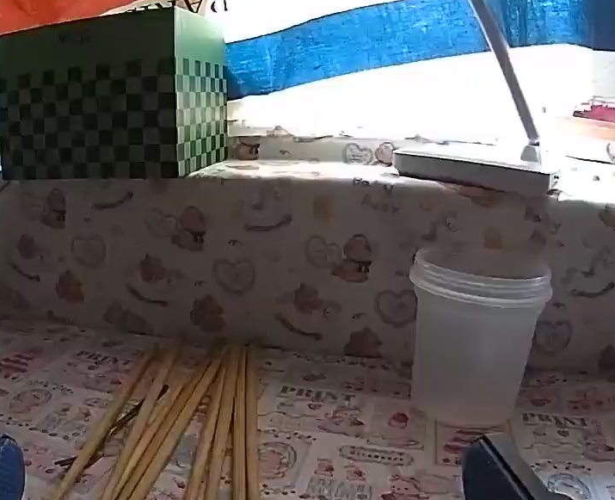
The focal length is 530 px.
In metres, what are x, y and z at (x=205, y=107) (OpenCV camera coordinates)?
(-0.086, -0.125, 0.440)

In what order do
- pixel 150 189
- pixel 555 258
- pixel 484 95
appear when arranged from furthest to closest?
pixel 484 95 > pixel 150 189 > pixel 555 258

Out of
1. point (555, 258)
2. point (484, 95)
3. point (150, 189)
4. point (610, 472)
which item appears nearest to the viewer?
point (610, 472)

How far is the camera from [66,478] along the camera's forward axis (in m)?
0.244

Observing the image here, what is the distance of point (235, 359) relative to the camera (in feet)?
1.332

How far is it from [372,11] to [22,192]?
14.46 inches

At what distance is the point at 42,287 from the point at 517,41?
0.469m

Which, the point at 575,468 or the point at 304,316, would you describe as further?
the point at 304,316

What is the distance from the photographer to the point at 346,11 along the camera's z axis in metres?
0.465

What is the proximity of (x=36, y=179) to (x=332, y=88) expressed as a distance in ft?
0.951

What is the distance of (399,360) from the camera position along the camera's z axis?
1.373ft

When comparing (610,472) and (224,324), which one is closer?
(610,472)

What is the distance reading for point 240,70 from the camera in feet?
1.689

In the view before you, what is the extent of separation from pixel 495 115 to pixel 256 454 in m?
0.366

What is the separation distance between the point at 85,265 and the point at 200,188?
5.18 inches

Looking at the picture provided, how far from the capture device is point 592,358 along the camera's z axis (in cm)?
39.1

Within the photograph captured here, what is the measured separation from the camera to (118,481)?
0.815 feet

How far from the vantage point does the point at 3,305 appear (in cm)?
46.4

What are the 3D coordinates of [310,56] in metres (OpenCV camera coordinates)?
(0.006, -0.187, 0.488)

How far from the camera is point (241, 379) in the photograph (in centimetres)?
37.0

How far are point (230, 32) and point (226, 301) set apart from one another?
0.279 metres

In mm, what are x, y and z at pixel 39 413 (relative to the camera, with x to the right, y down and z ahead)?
(-176, 108, 305)

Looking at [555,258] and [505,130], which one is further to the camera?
[505,130]
